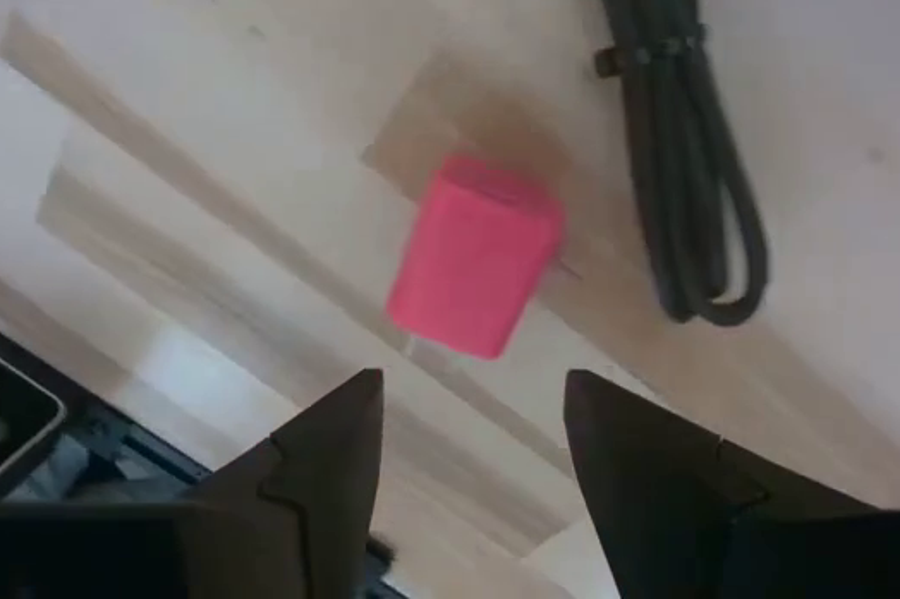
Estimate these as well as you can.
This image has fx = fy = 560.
Does the TCP fall short of the pink plug at <474, 254> after 3 inches along its heading? Write 1 for yes and 0 for no.
0
